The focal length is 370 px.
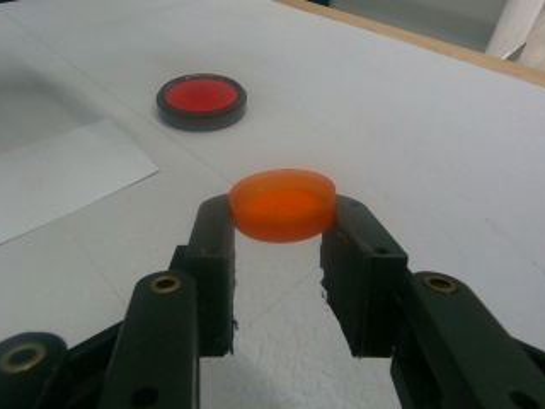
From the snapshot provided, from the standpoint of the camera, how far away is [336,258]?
0.302 ft

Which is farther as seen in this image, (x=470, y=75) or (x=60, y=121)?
(x=470, y=75)

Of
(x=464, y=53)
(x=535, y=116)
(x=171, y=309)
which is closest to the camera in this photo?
(x=171, y=309)

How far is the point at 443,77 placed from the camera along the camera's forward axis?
0.352 meters

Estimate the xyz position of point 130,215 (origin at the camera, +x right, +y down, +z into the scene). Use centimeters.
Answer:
(-8.0, 0.6, 20.1)

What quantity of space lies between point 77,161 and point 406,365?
0.751 ft

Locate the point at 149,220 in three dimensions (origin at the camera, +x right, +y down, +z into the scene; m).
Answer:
(-0.068, 0.009, 0.199)

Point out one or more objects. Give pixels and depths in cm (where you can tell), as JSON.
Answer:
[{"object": "flat orange cap", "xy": [281, 205]}, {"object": "red disc", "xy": [201, 101], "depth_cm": 27.2}]

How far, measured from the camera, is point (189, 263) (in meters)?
0.074

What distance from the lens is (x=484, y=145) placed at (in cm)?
27.4

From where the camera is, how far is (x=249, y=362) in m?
0.148

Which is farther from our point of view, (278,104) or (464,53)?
(464,53)

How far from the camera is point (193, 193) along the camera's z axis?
21.8 cm

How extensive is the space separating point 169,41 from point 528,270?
0.367 metres

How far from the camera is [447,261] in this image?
193 mm

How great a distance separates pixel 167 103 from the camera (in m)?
0.268

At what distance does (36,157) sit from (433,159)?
0.867 feet

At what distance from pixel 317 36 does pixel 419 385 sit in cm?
41.2
